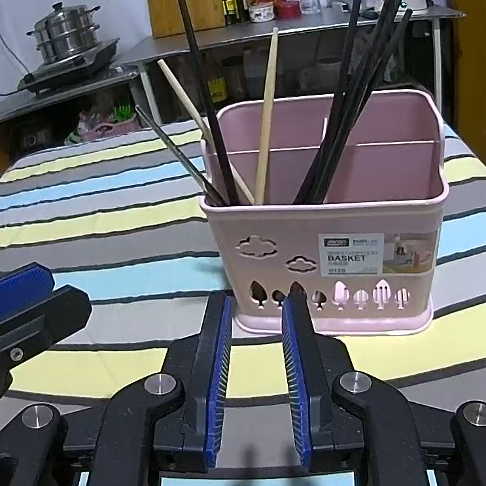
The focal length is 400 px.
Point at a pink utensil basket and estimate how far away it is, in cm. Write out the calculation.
Position in the image: (322, 250)
Opposite edges: (205, 214), (442, 211)
Apparent size = sqrt((442 - 205)^2 + (214 - 211)^2) = 237 px
Real size: about 13.7 cm
Depth = focal length * real size / apparent size = 400 * 13.7 / 237 = 23.1 cm
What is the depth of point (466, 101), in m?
1.39
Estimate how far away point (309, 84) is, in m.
1.59
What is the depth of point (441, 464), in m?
0.06
